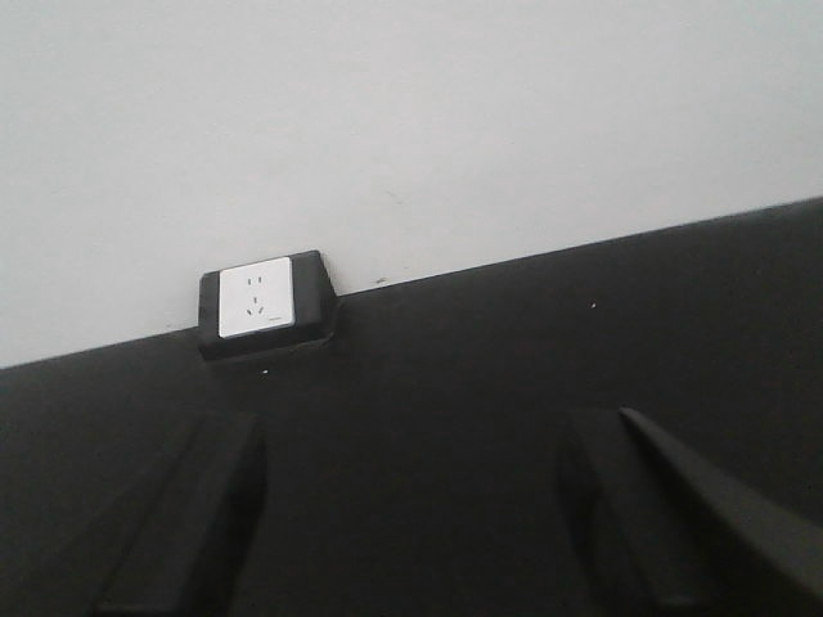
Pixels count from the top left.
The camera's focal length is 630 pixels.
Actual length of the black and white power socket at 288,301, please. around 154 mm
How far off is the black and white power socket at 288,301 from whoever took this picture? around 712 mm
